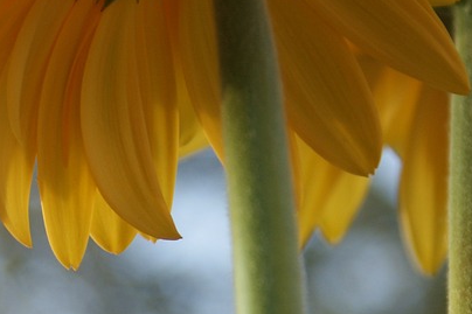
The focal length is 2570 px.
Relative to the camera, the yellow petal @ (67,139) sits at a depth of 258 millimeters.
